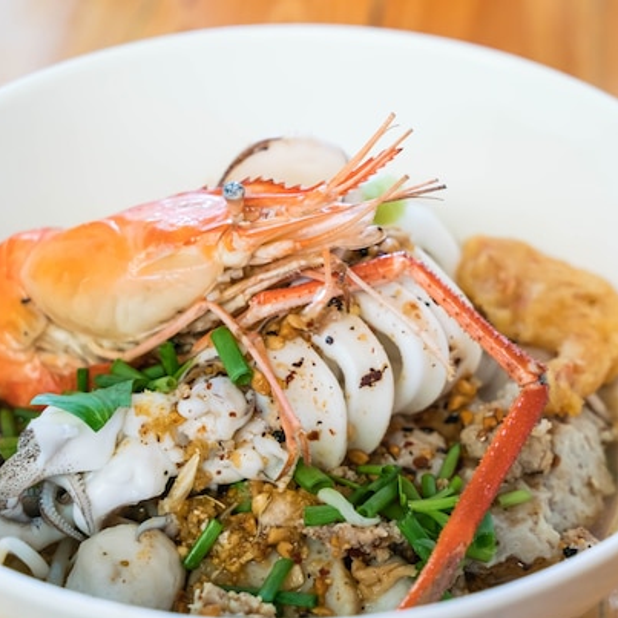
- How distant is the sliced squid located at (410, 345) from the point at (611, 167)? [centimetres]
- About 7.4 centimetres apart.
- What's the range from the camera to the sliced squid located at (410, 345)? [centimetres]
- I'd say 31.8 centimetres.
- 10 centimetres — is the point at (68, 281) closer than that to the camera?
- no
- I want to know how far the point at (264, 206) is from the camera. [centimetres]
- It's 32.0 centimetres away.
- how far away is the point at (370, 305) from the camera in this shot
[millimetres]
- 320 millimetres.
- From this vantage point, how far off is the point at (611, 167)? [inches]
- Roughly 14.0 inches from the viewpoint.
